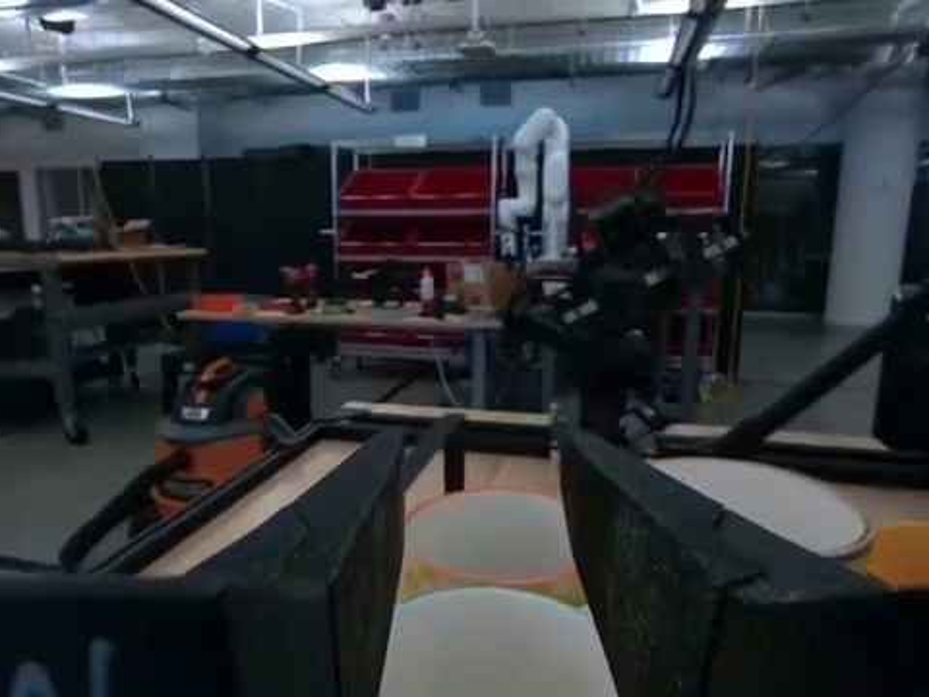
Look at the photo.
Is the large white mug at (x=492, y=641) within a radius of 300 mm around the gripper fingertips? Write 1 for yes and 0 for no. 1
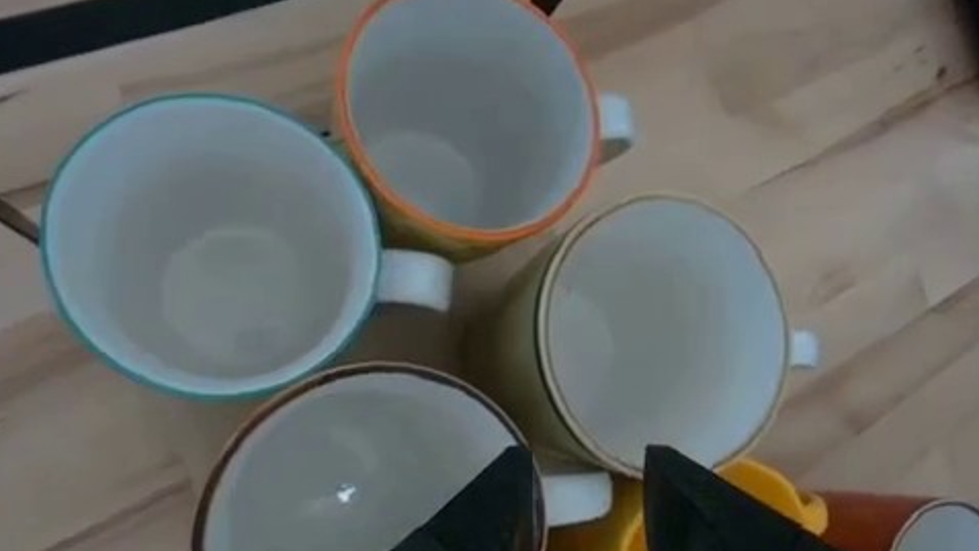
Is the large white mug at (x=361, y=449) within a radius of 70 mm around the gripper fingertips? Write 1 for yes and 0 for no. 0
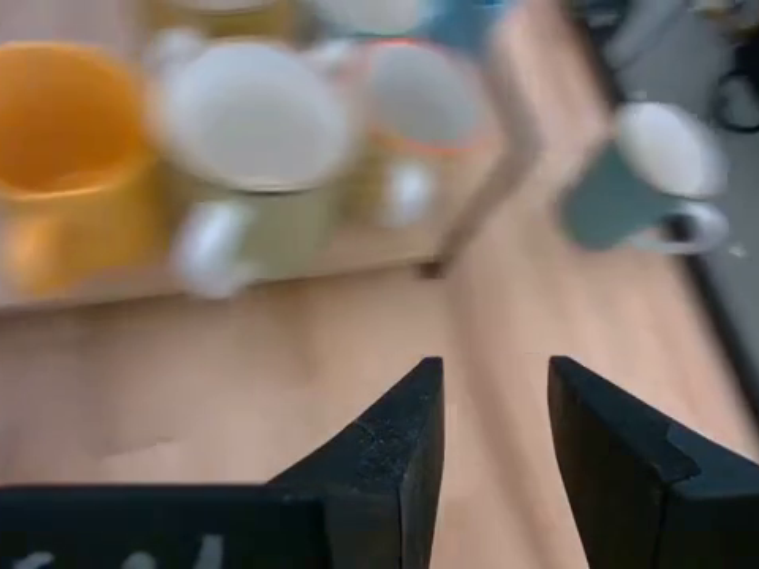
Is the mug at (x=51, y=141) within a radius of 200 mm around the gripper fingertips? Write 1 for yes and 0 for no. 0
